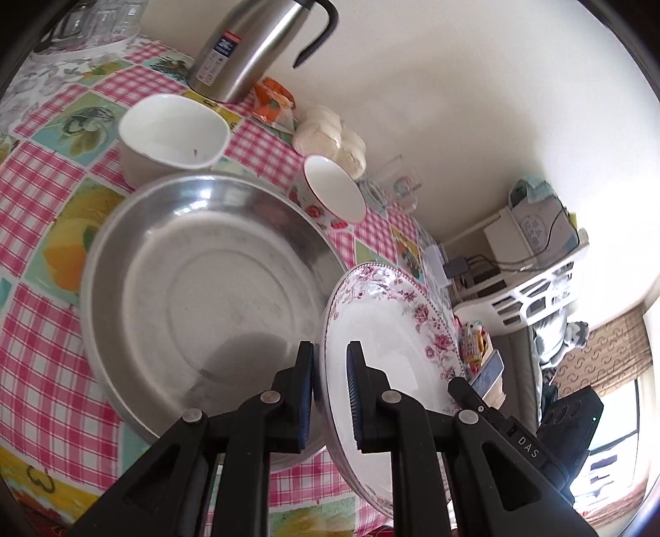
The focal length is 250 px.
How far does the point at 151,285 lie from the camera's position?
0.484 ft

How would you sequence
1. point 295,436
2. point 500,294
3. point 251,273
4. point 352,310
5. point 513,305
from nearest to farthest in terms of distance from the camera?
point 295,436
point 352,310
point 251,273
point 500,294
point 513,305

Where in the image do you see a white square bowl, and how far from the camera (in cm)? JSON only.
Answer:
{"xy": [173, 132], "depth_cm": 20.6}

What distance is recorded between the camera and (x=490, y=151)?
52.2 centimetres

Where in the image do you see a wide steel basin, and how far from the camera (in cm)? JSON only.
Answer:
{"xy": [198, 289], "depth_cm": 17.5}

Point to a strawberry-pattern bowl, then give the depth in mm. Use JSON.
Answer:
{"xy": [334, 194], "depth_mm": 360}

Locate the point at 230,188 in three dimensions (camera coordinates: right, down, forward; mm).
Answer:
(-87, -84, 200)

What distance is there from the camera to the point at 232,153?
29.1cm

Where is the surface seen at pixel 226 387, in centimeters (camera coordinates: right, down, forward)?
(-7.3, 7.4, 15.9)

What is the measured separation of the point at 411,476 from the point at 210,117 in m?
0.312

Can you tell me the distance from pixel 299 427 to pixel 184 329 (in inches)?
5.01

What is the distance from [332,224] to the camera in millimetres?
300

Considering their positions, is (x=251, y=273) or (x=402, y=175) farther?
(x=402, y=175)

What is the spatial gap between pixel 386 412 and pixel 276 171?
0.351 meters

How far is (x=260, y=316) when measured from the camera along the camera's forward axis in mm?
205

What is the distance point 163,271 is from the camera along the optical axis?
0.158m

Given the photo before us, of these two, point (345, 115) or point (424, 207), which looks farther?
point (424, 207)

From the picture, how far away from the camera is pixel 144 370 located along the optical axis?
0.407ft

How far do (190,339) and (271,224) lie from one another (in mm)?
137

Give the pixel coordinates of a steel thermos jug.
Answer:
(247, 45)

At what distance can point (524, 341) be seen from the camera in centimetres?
72.8
